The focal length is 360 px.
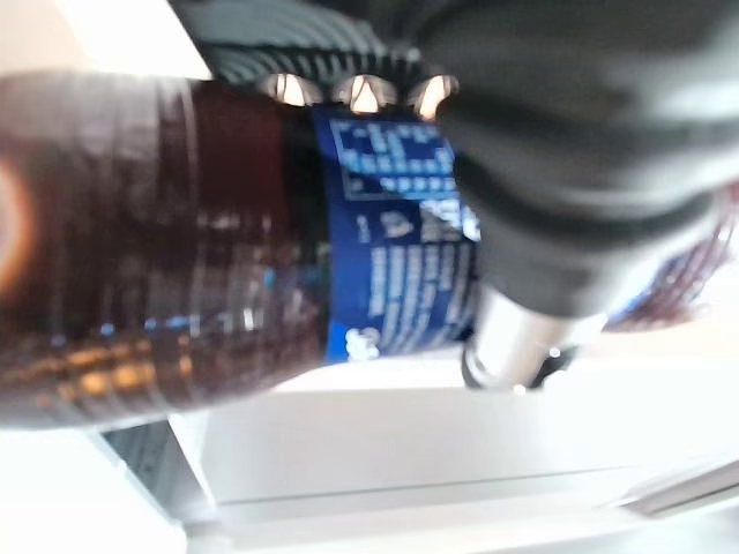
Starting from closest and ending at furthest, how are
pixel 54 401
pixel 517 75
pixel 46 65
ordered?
pixel 517 75 < pixel 54 401 < pixel 46 65

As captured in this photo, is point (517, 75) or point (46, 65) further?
point (46, 65)

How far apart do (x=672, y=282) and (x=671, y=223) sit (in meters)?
0.069

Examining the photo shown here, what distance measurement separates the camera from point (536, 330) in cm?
7.5

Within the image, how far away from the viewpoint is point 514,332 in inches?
3.06

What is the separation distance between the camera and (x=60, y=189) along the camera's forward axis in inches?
2.55

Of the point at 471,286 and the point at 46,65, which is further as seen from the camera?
the point at 46,65

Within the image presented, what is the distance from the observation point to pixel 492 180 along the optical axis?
6.0cm

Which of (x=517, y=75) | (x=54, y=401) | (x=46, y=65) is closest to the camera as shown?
(x=517, y=75)

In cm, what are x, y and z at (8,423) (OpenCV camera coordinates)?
(-7.3, 2.5, 7.1)

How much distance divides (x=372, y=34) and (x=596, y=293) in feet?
0.207

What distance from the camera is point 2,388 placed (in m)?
0.065

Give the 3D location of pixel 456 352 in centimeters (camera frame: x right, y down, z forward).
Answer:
(2.3, 1.6, 10.4)

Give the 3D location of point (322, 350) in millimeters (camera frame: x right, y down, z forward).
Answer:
(-13, 13, 87)

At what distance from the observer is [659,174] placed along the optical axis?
4.8cm

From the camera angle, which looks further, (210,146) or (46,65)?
(46,65)

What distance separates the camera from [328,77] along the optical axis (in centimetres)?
8.7

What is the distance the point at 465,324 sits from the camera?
9.3cm

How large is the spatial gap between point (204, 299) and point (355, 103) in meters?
0.064

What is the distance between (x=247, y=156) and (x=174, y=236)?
2.2 cm

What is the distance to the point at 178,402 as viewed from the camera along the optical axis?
0.261ft

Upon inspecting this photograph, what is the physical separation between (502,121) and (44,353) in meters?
0.086
